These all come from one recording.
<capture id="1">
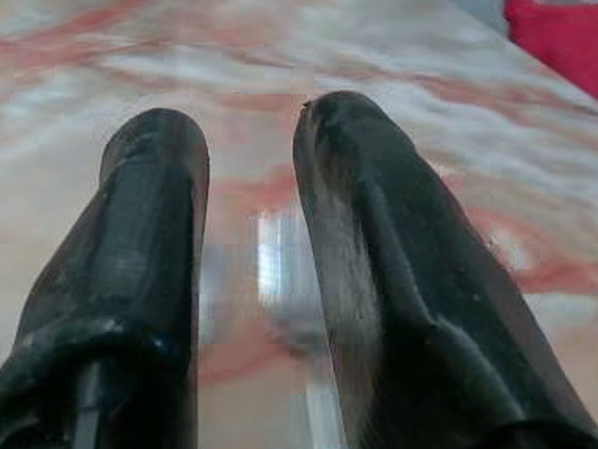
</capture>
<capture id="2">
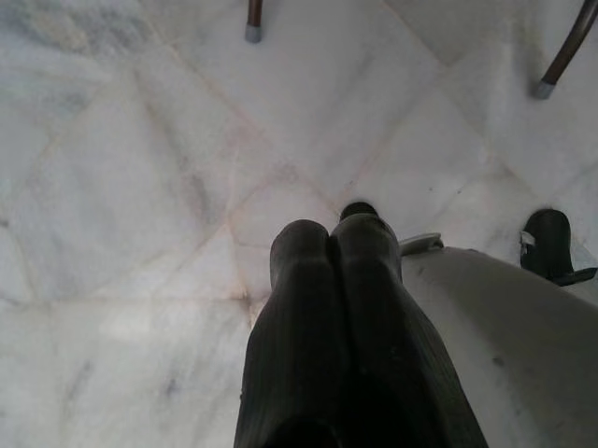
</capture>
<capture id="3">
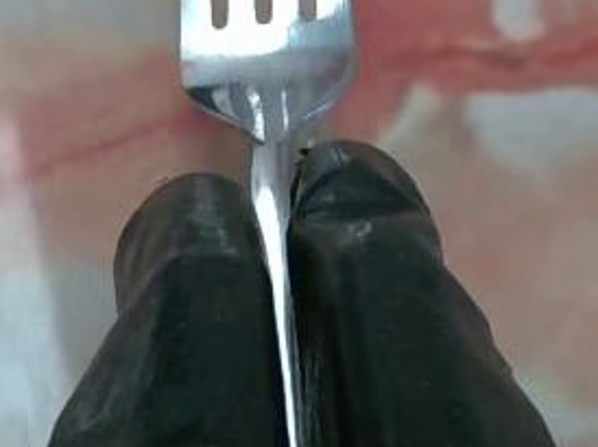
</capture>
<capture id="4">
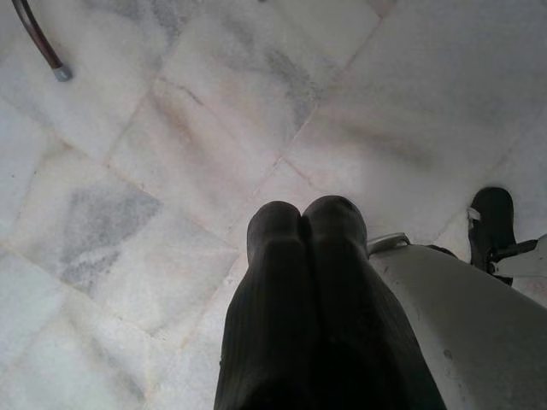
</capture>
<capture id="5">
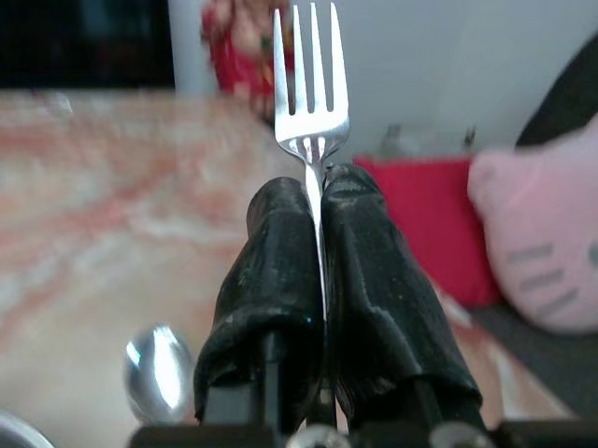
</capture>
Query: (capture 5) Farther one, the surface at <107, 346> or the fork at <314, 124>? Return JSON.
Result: {"answer": "surface at <107, 346>"}
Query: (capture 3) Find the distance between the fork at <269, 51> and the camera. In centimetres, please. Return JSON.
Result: {"answer_cm": 13.3}
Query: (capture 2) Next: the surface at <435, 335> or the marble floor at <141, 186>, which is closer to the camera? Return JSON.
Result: {"answer": "surface at <435, 335>"}
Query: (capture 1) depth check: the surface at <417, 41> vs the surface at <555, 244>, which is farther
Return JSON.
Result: {"answer": "surface at <417, 41>"}
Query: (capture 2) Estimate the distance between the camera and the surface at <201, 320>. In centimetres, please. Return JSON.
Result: {"answer_cm": 64.7}
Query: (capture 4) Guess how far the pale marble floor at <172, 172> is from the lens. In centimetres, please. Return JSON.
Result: {"answer_cm": 65.1}
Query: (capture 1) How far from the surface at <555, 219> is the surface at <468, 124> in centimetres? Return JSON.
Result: {"answer_cm": 8.4}
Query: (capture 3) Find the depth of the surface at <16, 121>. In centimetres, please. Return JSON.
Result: {"answer_cm": 14.2}
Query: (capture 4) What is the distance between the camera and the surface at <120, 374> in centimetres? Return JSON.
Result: {"answer_cm": 70.5}
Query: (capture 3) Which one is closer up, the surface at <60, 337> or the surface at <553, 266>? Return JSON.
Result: {"answer": "surface at <60, 337>"}
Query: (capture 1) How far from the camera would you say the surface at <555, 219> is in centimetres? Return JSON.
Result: {"answer_cm": 27.4}
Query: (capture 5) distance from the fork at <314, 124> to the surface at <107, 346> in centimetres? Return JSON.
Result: {"answer_cm": 23.6}
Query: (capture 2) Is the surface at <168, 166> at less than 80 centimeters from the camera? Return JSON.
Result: {"answer": true}
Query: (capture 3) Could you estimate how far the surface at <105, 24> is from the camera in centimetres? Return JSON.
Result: {"answer_cm": 15.9}
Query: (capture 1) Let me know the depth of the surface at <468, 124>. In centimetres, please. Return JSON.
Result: {"answer_cm": 33.9}
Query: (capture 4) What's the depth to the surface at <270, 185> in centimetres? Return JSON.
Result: {"answer_cm": 63.3}
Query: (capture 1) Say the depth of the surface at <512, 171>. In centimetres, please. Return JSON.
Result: {"answer_cm": 30.4}
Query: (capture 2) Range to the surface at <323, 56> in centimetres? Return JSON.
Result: {"answer_cm": 60.3}
